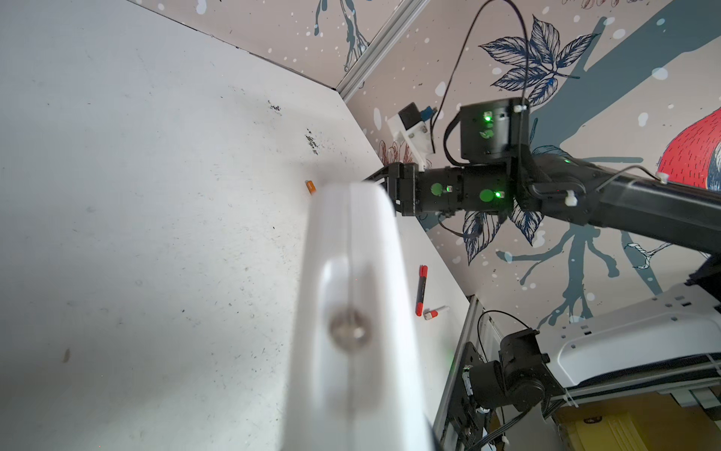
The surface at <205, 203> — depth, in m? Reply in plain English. The camera sees the surface at <205, 203> at a depth of 0.288 meters.
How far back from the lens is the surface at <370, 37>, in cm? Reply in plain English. The depth of the surface at <370, 37> is 74.0 centimeters.
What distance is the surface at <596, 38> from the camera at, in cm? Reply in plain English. From the lens, the surface at <596, 38> is about 52.1 centimeters away.
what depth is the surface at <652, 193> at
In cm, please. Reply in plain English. In camera coordinates, the surface at <652, 193> has a depth of 25.4 centimeters.
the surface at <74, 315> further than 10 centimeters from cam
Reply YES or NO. YES
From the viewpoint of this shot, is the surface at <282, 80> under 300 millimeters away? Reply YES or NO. NO
